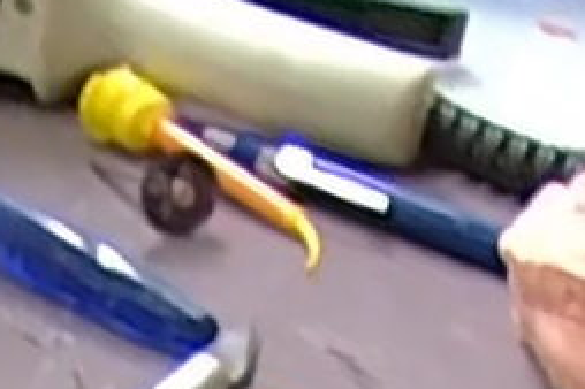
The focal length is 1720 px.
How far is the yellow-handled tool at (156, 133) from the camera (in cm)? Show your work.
Edges: (84, 80), (315, 272)
Actual size across the view ~ 6.6 cm
Apparent size = sqrt((315 - 84)**2 + (272 - 80)**2) = 300 px
Distance = focal length * actual size / apparent size = 1720 * 6.6 / 300 = 37.8 cm
